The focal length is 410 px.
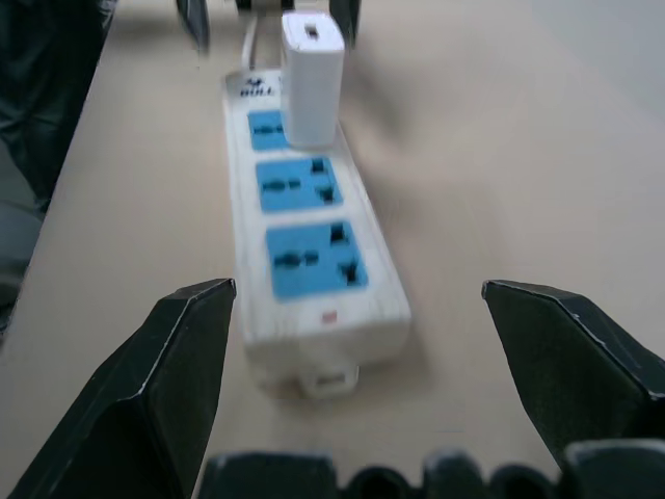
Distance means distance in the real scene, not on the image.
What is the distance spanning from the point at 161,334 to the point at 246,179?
4.69 inches

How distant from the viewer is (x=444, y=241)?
0.678 feet

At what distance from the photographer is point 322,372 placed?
14.6cm

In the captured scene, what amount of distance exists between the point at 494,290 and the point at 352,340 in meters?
0.054

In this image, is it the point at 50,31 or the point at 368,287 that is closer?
the point at 368,287

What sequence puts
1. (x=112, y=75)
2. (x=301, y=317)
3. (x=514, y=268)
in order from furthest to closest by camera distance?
(x=112, y=75) → (x=514, y=268) → (x=301, y=317)

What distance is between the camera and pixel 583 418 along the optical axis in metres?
0.069

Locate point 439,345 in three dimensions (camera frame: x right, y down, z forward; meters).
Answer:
(0.045, 0.039, 0.166)

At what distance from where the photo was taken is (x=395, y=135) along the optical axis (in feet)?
0.858

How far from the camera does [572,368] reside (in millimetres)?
71

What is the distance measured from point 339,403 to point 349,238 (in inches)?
2.43

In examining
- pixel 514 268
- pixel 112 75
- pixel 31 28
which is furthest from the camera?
pixel 31 28

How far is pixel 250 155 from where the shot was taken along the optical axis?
18.8 centimetres

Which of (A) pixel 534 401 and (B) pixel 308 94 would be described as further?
(B) pixel 308 94

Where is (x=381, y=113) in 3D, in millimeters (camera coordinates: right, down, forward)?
(37, -91, 276)

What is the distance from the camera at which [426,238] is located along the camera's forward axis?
0.208 meters

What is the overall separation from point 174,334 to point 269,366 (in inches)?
2.86

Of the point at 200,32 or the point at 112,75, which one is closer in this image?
the point at 200,32

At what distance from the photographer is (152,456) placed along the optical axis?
6.1 centimetres

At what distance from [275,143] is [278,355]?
10.3 centimetres

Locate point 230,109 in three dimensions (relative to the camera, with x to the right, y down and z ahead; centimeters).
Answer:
(-5.0, -7.1, 20.9)

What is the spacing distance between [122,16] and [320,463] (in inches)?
16.80

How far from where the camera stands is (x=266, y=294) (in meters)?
0.140
